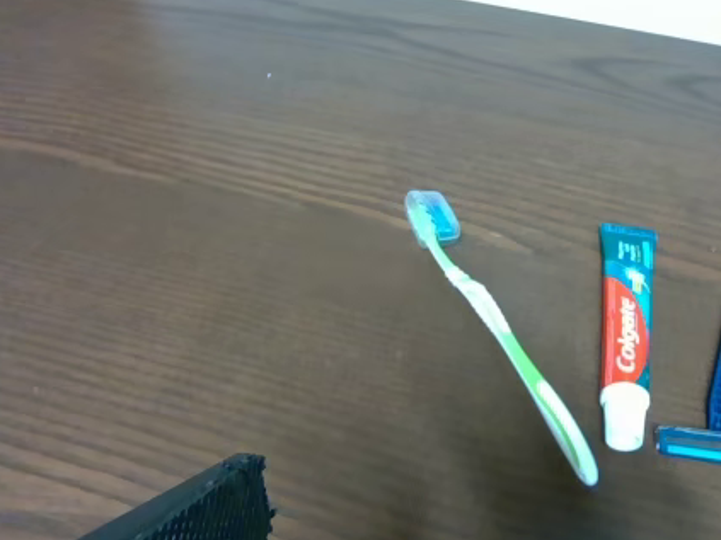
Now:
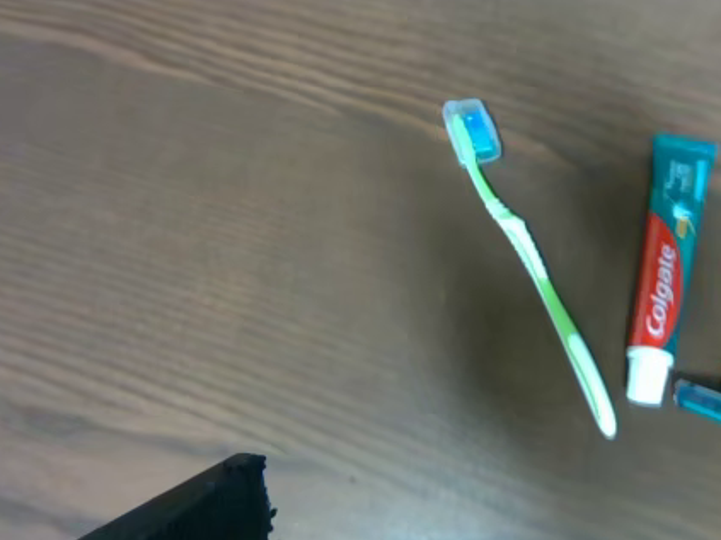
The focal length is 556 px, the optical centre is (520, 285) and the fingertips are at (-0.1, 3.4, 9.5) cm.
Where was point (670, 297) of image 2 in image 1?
[637, 339]
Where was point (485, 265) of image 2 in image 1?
[444, 328]
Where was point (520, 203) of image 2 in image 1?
[479, 273]
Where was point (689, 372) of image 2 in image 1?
[666, 423]
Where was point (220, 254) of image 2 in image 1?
[155, 319]
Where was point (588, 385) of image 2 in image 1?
[562, 429]
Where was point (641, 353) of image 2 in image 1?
[616, 391]
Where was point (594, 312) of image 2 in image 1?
[559, 369]
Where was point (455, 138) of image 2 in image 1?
[417, 220]
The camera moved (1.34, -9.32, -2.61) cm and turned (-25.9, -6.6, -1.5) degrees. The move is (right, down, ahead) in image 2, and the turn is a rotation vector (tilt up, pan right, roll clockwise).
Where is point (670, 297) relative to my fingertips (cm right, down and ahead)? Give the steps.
Match in image 1: (637, 339)
Lens distortion: small
Corrected for the turn = (637, 339) rotated by (25.9, 6.6, 1.5) degrees = (718, 80)
Parallax in y = 80 − 297 = -217 px
Pixels from centre = 80 − 285 = -205 px
Depth = (focal length × move down − pixels from centre × move ahead) / parallax = (556 × (-9.32) − (-205) × (-2.61)) / (-217) = (-5181.92 − 535.05) / (-217) = -5716.97 / (-217) = 26.3 cm
Right of the camera = (x − centre x) × depth / focal length = (670 − 520) × 26.3 / 556 = 7.1 cm
Down from the camera = (y − centre y) × depth / focal length = (297 − 285) × 26.3 / 556 = 0.6 cm
Offset = (right, down, depth) − fingertips = (7.1, 0.6, 26.3) − (-0.1, 3.4, 9.5) = (7.2, -2.8, 16.8) cm
Would closing now pinch that exact spot? no
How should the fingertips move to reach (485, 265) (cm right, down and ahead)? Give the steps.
Match in image 1: (444, 328)
Lens distortion: small
Corrected for the turn = (444, 328) rotated by (25.9, 6.6, 1.5) degrees = (509, 65)
Parallax in y = 65 − 265 = -200 px
Pixels from centre = 65 − 285 = -220 px
Depth = (focal length × move down − pixels from centre × move ahead) / parallax = (556 × (-9.32) − (-220) × (-2.61)) / (-200) = (-5181.92 − 574.2) / (-200) = -5756.12 / (-200) = 28.8 cm
Right of the camera = (x − centre x) × depth / focal length = (485 − 520) × 28.8 / 556 = -1.8 cm
Down from the camera = (y − centre y) × depth / focal length = (265 − 285) × 28.8 / 556 = -1.0 cm
Offset = (right, down, depth) − fingertips = (-1.8, -1.0, 28.8) − (-0.1, 3.4, 9.5) = (-1.7, -4.4, 19.3) cm
Would closing now pinch that exact spot? no
